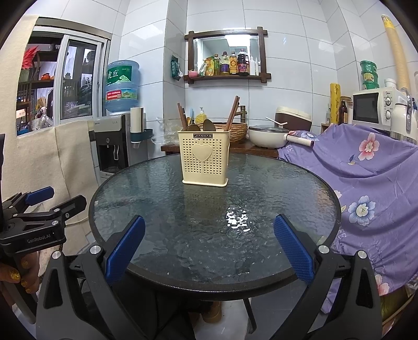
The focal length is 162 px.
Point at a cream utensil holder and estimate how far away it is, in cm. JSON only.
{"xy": [205, 160], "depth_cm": 44.6}
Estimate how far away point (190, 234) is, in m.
0.273
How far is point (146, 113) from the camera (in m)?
1.128
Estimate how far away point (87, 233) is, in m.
0.936
